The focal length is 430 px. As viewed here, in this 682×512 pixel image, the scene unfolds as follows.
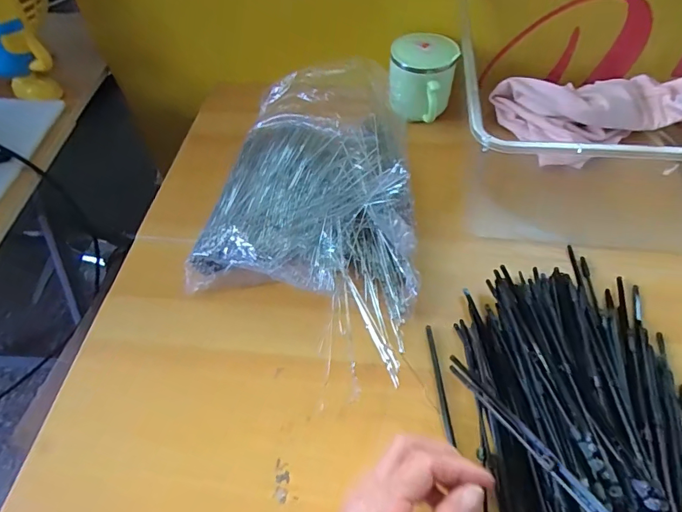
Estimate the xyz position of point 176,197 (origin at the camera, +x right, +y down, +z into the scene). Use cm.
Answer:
(-19.8, -7.0, 51.9)

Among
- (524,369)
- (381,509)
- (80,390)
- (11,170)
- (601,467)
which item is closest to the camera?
(381,509)

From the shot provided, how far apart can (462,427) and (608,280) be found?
0.21 m

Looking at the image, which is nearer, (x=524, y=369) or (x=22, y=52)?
(x=524, y=369)

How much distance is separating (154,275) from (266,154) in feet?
0.61

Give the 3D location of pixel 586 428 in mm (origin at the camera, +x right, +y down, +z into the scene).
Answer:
(162, 113, 284)

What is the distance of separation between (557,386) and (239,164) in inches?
14.10

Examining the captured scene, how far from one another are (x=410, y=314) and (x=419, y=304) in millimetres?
18

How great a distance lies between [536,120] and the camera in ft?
1.68

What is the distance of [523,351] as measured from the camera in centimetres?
33.7

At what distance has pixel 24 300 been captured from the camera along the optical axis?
1023 millimetres

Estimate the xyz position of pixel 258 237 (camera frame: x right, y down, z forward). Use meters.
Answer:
(-0.076, -0.017, 0.397)

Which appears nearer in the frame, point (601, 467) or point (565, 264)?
point (601, 467)

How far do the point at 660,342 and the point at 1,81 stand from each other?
2.788 feet

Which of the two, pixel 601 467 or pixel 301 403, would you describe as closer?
pixel 601 467

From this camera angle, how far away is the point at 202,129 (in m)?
0.57

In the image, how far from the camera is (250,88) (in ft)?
2.08

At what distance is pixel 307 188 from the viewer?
429mm

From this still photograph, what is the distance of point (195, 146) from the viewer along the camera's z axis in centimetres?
55.0

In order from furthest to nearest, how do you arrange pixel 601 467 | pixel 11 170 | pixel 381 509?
1. pixel 11 170
2. pixel 601 467
3. pixel 381 509

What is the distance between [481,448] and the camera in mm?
317

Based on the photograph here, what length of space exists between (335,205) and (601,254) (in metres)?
0.27

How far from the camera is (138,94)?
649 millimetres
